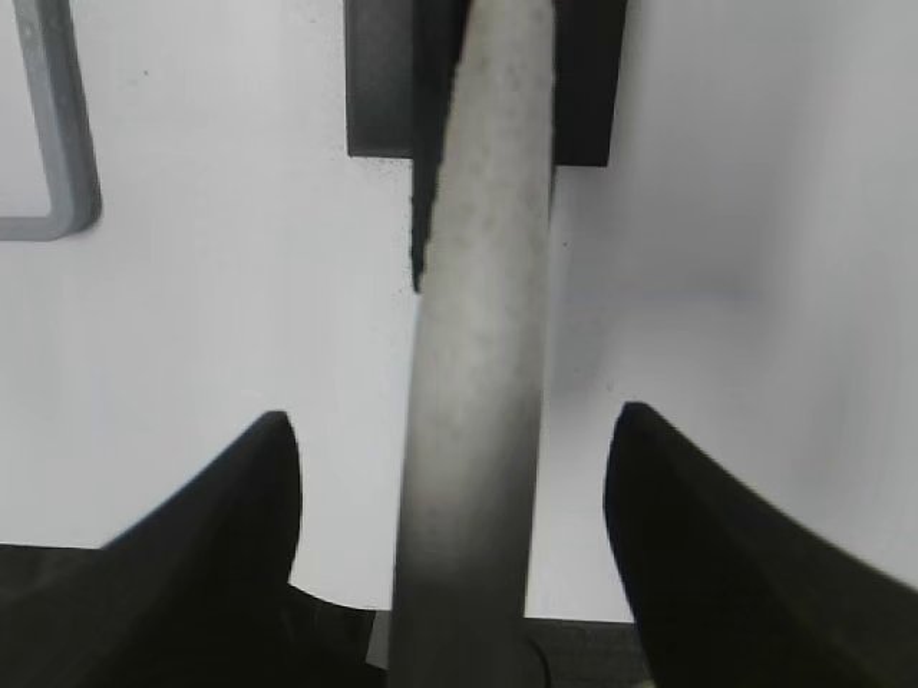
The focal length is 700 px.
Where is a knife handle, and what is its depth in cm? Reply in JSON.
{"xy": [481, 285], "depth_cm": 8.0}
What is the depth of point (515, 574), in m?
0.091
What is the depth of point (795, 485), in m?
0.263
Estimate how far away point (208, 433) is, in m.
0.257
